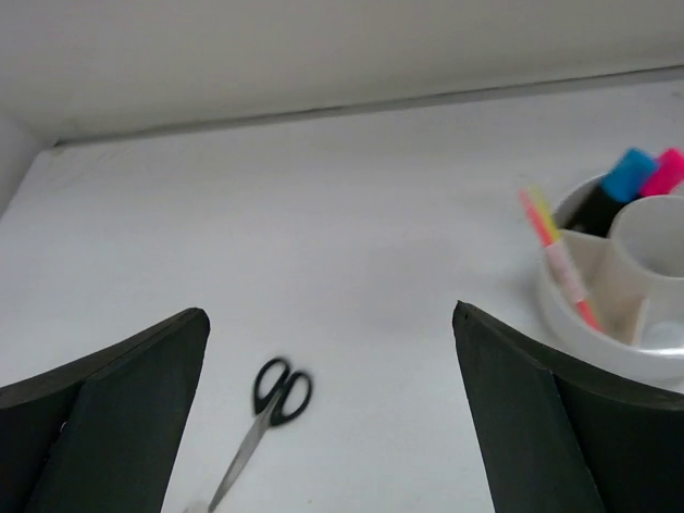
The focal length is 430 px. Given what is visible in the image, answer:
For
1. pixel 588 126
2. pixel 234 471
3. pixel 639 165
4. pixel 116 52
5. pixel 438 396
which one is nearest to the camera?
pixel 639 165

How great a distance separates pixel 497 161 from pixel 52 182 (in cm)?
72.2

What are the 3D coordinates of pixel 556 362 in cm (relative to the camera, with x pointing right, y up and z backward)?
(4.5, -2.2, -9.0)

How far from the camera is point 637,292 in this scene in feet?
0.940

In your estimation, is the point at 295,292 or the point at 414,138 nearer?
the point at 295,292

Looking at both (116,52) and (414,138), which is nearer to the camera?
(414,138)

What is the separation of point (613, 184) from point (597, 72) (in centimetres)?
25.4

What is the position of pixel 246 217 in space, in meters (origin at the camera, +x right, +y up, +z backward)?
(-0.123, 0.050, -0.554)

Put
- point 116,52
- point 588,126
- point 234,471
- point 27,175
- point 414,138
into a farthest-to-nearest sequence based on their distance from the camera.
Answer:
point 27,175
point 116,52
point 414,138
point 588,126
point 234,471

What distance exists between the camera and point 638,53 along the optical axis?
1.531 feet

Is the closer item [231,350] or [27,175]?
[231,350]

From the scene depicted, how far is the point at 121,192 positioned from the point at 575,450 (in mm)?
717

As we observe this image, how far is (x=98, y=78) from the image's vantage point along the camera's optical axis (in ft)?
2.118

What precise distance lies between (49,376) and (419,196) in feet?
1.429

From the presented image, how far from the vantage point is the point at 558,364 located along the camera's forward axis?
0.293ft

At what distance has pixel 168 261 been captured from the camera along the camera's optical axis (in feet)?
1.853

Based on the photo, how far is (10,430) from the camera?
0.063 m

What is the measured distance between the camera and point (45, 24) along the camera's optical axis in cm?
56.6

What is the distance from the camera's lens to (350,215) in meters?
0.504

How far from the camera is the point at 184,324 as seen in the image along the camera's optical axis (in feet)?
0.420

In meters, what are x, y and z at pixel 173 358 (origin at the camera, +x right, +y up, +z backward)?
(-0.047, -0.028, -0.120)

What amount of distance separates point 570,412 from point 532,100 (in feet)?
1.664

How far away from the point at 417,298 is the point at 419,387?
8.8 centimetres
